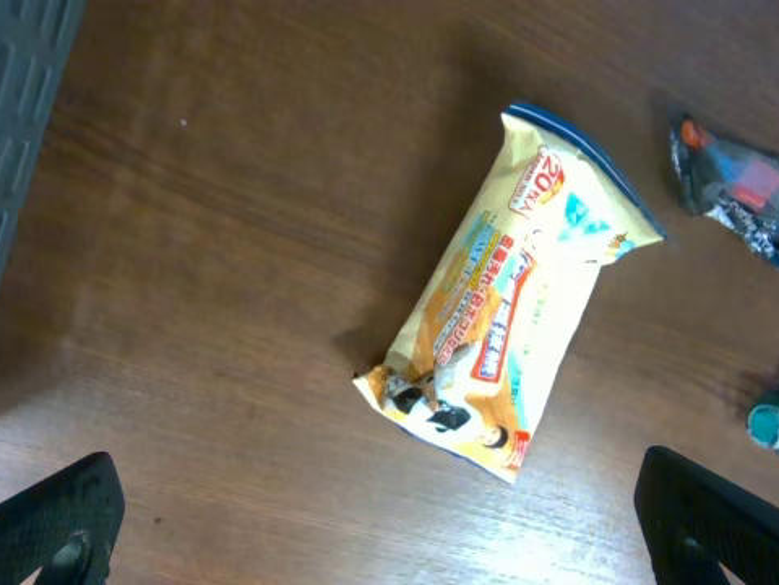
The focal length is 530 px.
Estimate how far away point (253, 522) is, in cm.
34.9
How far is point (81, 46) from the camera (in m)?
0.29
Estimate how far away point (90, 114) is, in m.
0.29
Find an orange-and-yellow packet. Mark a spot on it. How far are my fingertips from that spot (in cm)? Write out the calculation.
Where the fingertips would meet: at (378, 479), depth ≈ 9.5 cm
Orange-and-yellow packet: at (463, 381), depth ≈ 29.7 cm
Ahead = object depth − fingertip depth = 29.7 − 9.5 = 20.2 cm
Right of the fingertips ≈ 4.6 cm
Down from the fingertips ≈ 1.6 cm
Straight-line distance = √(ahead² + right² + down²) = √(20.2² + 4.6² + 1.6²) = 20.8 cm
